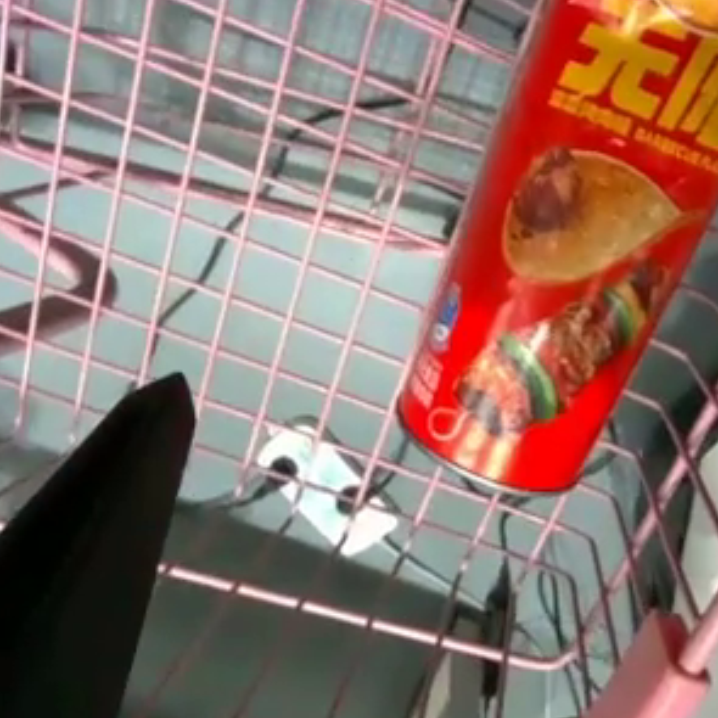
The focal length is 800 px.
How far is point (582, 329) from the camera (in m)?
0.229
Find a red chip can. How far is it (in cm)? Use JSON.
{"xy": [651, 71], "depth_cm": 20.0}
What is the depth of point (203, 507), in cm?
107.8
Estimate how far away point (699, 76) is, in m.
0.199
